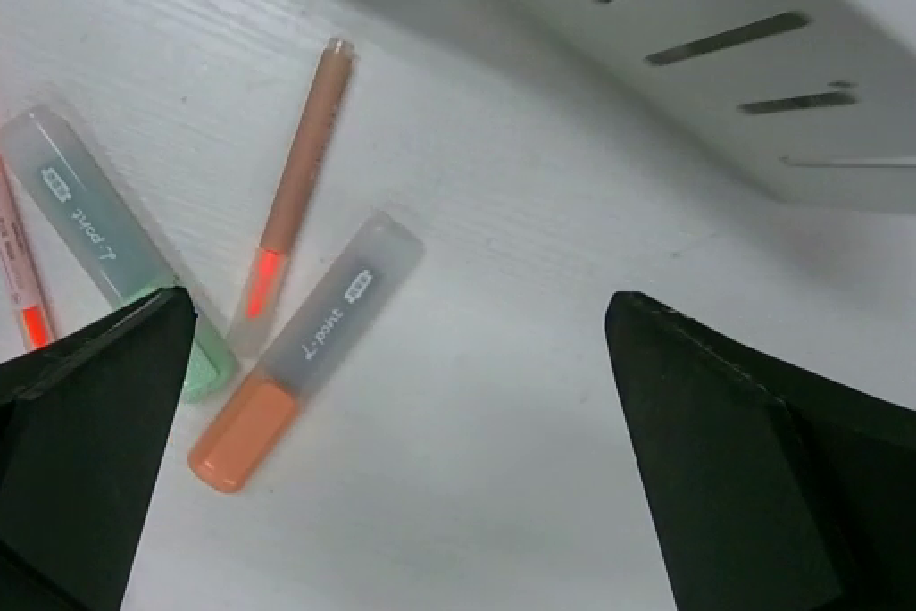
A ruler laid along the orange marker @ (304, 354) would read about 4.5 inches.
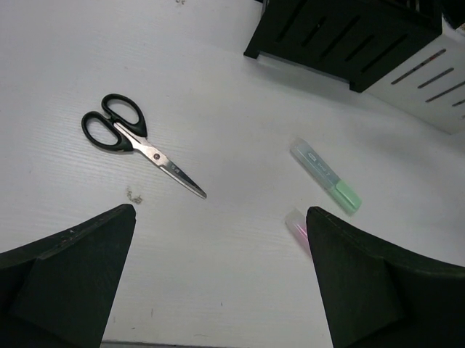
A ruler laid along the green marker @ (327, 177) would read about 4.6 inches.
